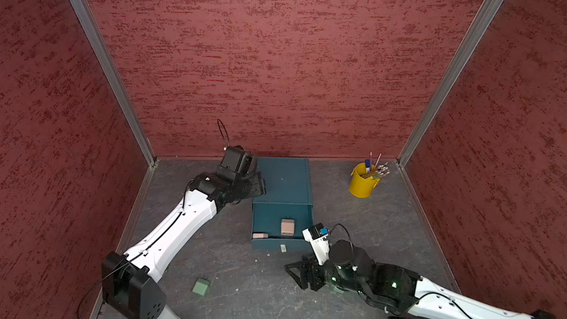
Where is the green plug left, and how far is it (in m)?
(201, 287), 0.842 m
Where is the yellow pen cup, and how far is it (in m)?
(361, 186), 1.059 m
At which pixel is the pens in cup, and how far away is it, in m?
(377, 170), 0.968 m
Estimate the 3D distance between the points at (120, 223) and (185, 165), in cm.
36.1
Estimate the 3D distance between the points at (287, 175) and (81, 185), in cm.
63.9
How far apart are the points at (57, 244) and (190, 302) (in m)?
0.41
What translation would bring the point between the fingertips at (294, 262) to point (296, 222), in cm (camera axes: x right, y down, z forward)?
2.1, -8.9, 12.3
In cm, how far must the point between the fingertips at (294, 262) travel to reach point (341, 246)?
20.1
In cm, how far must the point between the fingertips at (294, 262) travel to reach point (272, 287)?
20.7
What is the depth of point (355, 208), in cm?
107.2
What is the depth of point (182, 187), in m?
1.14
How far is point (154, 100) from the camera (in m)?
1.04
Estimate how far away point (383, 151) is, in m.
1.24
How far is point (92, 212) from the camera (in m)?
0.85
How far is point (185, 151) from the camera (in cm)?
124.0
